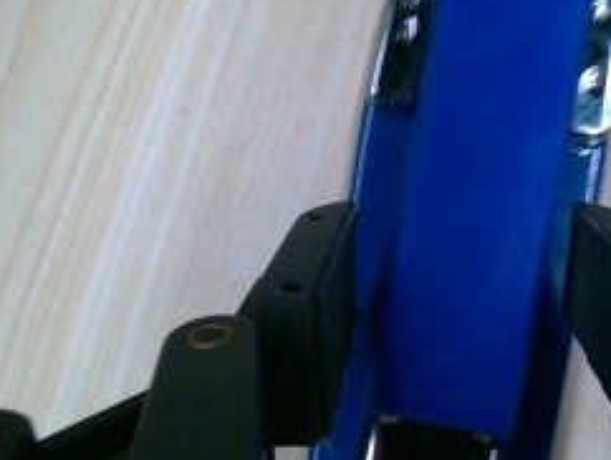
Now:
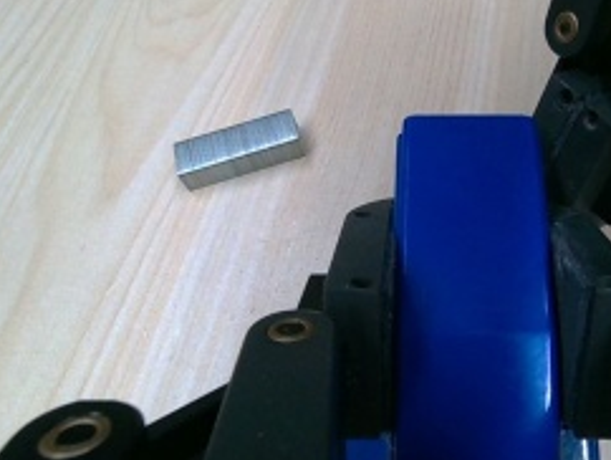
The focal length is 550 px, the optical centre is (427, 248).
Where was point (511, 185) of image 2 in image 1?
moved
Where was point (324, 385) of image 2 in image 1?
on the gripper
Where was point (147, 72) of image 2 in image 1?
out of view
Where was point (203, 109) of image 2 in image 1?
out of view
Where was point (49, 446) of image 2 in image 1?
on the gripper
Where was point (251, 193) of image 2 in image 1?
out of view
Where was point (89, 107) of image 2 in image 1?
out of view
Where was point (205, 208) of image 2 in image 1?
out of view
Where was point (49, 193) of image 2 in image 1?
out of view
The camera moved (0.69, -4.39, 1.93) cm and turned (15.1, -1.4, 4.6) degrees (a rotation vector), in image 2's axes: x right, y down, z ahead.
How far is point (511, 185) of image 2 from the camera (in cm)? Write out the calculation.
Same point in image 1: it moved, so can't triangulate
Depth ~ 7.9 cm
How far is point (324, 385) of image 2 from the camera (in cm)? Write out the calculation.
Same point in image 1: it moves with the camera, so can't triangulate
Depth ~ 5.4 cm
